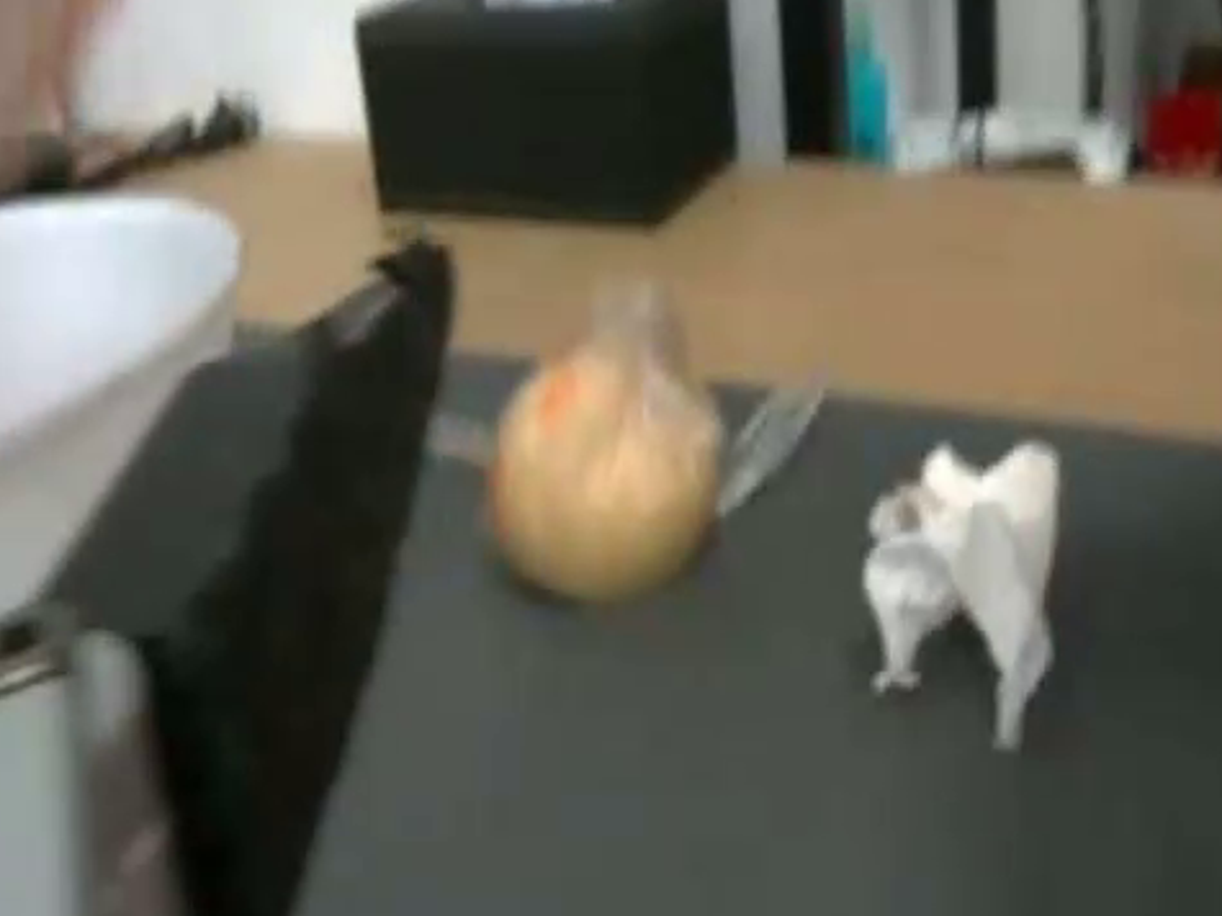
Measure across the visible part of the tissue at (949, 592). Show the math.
True span ≈ 5.5 cm
Edges: (862, 589), (1044, 596)
Apparent span = √((1044 - 862)² + (596 - 589)²) = 182 px
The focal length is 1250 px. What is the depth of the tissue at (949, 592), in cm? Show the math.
Depth = focal length × true span / apparent span = 1250 × 5.5 / 182 = 37.8 cm
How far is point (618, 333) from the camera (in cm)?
44.9
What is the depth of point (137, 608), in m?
0.080
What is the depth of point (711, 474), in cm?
43.8
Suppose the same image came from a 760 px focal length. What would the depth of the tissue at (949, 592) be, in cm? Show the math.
Depth = focal length × true span / apparent span = 760 × 5.5 / 182 = 23.0 cm
